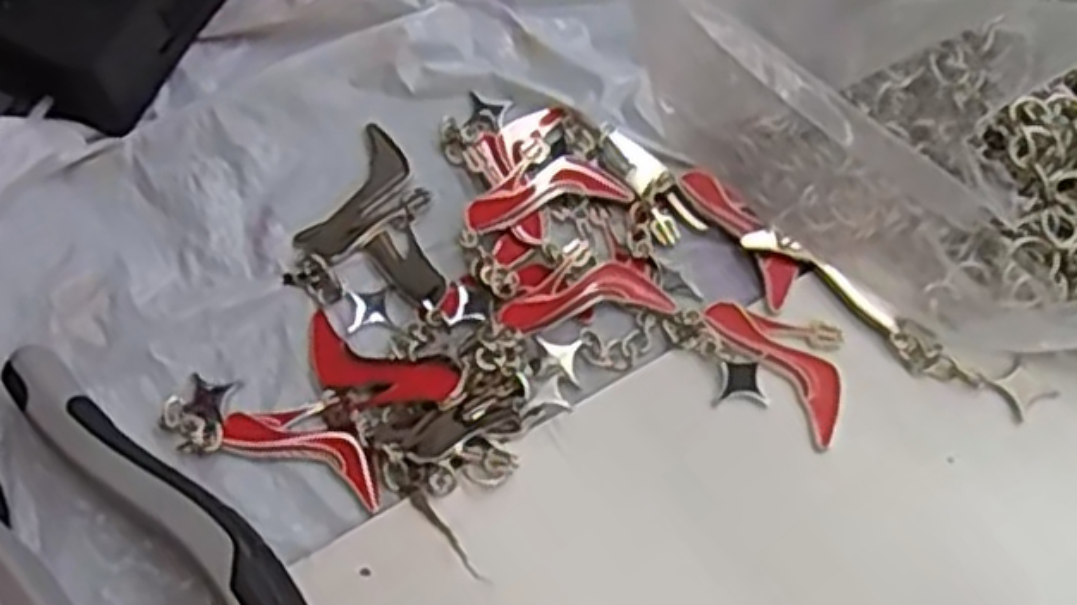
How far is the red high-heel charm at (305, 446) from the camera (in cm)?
28.4
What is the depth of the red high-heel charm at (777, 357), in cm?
29.0
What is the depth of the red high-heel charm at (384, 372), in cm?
28.7
